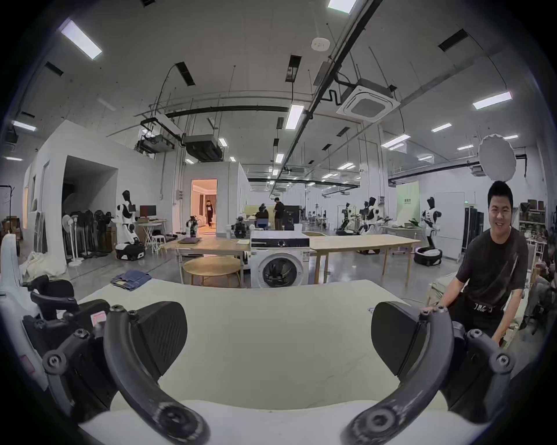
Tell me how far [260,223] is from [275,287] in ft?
15.280

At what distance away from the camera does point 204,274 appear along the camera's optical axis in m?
1.570

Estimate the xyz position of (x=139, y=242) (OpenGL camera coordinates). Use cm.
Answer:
(-317.3, -44.9, -286.8)

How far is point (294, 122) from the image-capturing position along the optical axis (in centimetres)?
368.8

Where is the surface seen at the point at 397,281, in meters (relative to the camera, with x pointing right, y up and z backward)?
(1.979, -0.990, -2.186)

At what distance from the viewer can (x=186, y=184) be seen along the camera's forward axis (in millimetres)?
5851

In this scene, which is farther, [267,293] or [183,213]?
[183,213]

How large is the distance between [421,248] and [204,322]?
170.54 inches

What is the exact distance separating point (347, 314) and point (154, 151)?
6971mm

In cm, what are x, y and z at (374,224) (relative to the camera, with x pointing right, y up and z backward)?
(254.7, -5.4, -391.3)

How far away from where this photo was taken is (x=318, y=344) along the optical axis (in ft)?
1.735

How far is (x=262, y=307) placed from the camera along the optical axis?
2.734 feet

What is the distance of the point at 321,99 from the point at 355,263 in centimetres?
373.8

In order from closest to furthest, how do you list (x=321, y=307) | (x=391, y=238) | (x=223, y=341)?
(x=223, y=341), (x=321, y=307), (x=391, y=238)

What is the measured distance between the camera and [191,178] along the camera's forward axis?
588.0 cm

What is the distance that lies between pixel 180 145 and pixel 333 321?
6723mm

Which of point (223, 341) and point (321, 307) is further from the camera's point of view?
point (321, 307)

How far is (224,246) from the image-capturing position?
1662mm

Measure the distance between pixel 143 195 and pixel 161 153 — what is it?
1.836 m

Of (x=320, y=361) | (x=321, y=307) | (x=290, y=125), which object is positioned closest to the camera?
(x=320, y=361)

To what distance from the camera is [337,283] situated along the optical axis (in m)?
1.130

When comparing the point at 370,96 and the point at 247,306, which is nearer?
the point at 247,306

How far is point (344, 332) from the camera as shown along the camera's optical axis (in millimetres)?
587
